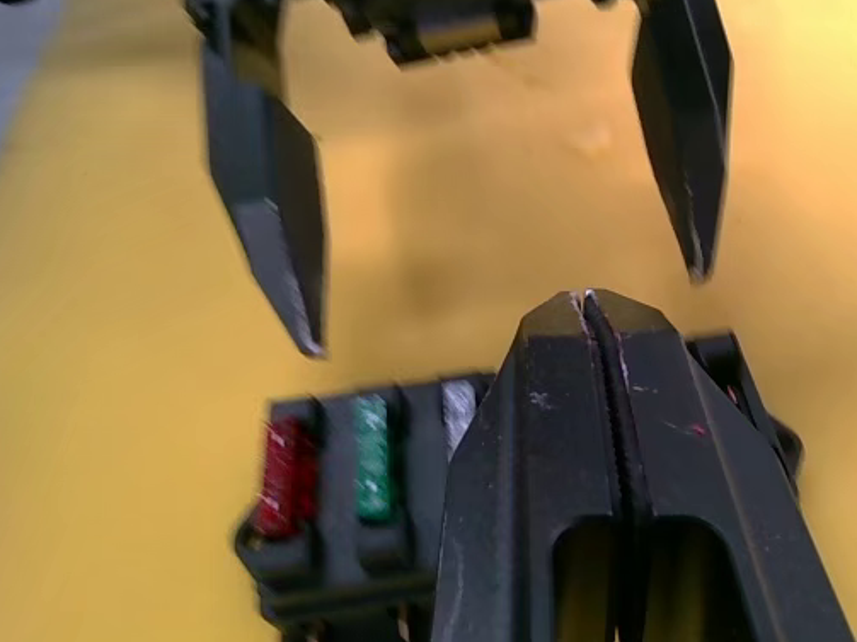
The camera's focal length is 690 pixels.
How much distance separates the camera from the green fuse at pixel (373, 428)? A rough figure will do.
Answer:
~122 millimeters
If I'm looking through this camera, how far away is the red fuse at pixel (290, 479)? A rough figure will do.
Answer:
~120 millimeters
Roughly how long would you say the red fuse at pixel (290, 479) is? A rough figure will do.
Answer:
~20 millimeters
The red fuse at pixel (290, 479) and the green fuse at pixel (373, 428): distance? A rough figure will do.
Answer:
~17 millimeters
